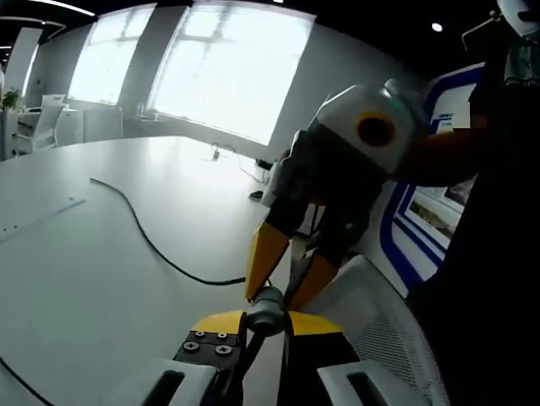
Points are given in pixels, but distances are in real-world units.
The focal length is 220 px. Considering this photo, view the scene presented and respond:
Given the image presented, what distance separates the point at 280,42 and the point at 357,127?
2.616 meters

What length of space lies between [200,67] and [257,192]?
2.264 metres

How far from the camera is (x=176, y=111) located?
2459mm

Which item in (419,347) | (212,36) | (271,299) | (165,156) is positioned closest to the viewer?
(271,299)

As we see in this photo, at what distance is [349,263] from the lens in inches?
13.70

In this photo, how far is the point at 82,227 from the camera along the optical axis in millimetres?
337

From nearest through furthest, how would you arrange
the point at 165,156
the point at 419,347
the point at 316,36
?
the point at 419,347, the point at 165,156, the point at 316,36

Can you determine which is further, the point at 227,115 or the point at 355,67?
the point at 227,115

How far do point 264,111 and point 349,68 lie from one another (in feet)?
3.540

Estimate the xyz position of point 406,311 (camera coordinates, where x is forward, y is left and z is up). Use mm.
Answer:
(215, -181, -140)

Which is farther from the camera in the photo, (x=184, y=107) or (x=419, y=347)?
(x=184, y=107)

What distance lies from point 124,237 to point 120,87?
353.4 cm

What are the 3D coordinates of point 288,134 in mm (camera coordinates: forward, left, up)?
(2226, -197, 733)

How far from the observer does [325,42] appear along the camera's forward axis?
6.046 feet

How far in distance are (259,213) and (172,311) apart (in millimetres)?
545

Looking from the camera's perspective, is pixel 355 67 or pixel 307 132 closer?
pixel 307 132

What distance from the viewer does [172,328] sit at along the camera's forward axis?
0.247 m

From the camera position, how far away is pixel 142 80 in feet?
7.779

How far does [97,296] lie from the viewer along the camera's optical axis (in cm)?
22.5

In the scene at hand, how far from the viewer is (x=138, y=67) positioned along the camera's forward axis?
7.615 ft

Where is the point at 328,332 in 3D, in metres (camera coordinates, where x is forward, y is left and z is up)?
(0.080, -0.027, -0.057)

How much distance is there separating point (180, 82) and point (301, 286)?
9.850 ft

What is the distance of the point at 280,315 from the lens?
0.345ft
